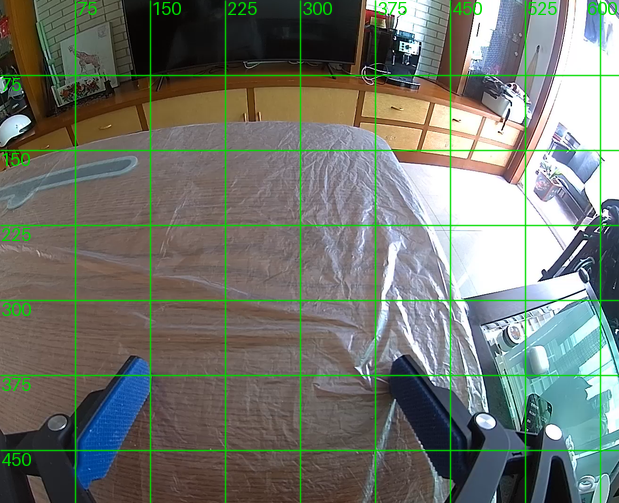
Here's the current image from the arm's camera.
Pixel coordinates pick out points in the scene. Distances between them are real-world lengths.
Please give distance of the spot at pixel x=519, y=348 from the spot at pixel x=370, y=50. Going straight from the spot at pixel x=519, y=348 to the spot at pixel x=370, y=50 covers 1643 mm.
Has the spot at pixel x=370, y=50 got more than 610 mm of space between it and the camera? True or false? True.
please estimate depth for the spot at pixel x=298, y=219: The z-distance from the camera to the spot at pixel x=298, y=219 is 164 mm.
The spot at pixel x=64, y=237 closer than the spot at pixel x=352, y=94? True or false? True.
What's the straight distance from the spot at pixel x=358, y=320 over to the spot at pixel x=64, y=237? In the real scene, the spot at pixel x=358, y=320 and the spot at pixel x=64, y=237 are separated by 186 mm, point to point.
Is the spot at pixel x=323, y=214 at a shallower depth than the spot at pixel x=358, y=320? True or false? False.
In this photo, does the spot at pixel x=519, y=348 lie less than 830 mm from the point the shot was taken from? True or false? True.
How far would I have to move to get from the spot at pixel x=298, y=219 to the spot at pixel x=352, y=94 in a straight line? Measured in 3D, the distance from the spot at pixel x=298, y=219 to the spot at pixel x=352, y=94 is 1479 mm.
